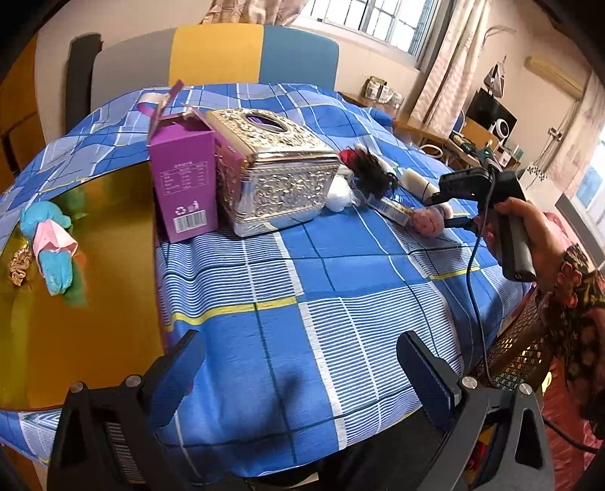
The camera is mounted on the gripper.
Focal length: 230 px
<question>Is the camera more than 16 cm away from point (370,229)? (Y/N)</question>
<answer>Y.</answer>
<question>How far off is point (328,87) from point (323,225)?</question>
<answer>99.9 cm.</answer>
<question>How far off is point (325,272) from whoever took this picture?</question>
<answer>24.5 cm.</answer>
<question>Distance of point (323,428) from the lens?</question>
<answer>15.2 cm.</answer>
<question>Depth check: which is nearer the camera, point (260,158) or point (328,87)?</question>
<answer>Point (260,158).</answer>
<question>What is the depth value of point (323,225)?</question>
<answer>30.1 cm.</answer>
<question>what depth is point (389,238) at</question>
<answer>31.8 cm.</answer>
